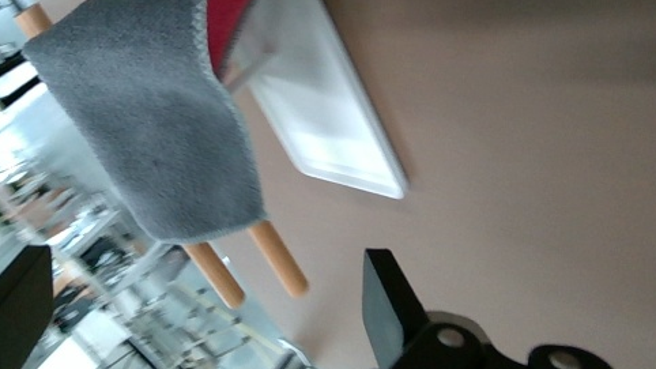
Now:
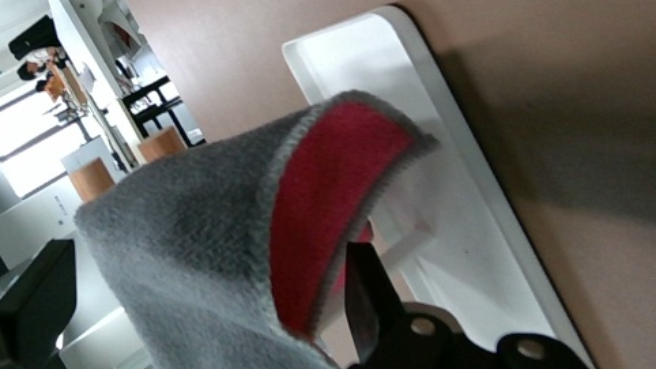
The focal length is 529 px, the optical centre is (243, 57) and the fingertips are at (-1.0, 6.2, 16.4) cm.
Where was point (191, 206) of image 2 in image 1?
[146, 8]
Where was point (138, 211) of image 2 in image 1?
[99, 22]
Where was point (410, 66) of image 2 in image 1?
out of view
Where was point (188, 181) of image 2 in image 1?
out of view
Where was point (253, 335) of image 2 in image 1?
[179, 104]
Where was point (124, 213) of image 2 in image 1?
[86, 26]
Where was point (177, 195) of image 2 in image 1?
[133, 4]
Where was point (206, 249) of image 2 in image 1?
[160, 33]
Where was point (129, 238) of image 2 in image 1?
[92, 44]
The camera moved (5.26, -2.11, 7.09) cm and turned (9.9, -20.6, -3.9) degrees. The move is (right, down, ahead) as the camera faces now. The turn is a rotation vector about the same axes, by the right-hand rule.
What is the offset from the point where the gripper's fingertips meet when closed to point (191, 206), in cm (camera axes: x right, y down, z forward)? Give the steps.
In image 1: (146, 8)
Lens distortion: small
Corrected for the turn = (146, 8) rotated by (-9.9, 20.6, 3.9) degrees = (339, 101)
Parallax in x = 339 - 191 = 148 px
Pixels from centre = 339 - 243 = 96 px
Depth = (focal length · move right - pixels from centre · move ahead) / parallax = (529 · 5.26 - 96 · 7.09) / 148 = (2782.54 - 680.64) / 148 = 2101.9 / 148 = 14.2 cm
Right of the camera = (x - centre x) · depth / focal length = (191 - 243) · 14.2 / 529 = -1.4 cm
Down from the camera = (y - centre y) · depth / focal length = (206 - 57) · 14.2 / 529 = 4.0 cm
Offset = (right, down, depth) - fingertips = (-1.4, 4.0, 14.2) - (-1.0, 6.2, 16.4) = (-0.4, -2.2, -2.2) cm
Would closing now pinch that exact spot? no
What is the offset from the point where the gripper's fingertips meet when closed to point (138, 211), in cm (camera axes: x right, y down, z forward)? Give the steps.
In image 1: (99, 22)
Lens distortion: small
Corrected for the turn = (99, 22) rotated by (-9.9, 20.6, 3.9) degrees = (292, 111)
Parallax in x = 292 - 138 = 154 px
Pixels from centre = 292 - 243 = 49 px
Depth = (focal length · move right - pixels from centre · move ahead) / parallax = (529 · 5.26 - 49 · 7.09) / 154 = (2782.54 - 347.41) / 154 = 2435.13 / 154 = 15.8 cm
Right of the camera = (x - centre x) · depth / focal length = (138 - 243) · 15.8 / 529 = -3.1 cm
Down from the camera = (y - centre y) · depth / focal length = (211 - 57) · 15.8 / 529 = 4.6 cm
Offset = (right, down, depth) - fingertips = (-3.1, 4.6, 15.8) - (-1.0, 6.2, 16.4) = (-2.1, -1.6, -0.6) cm
Would closing now pinch that exact spot? maybe
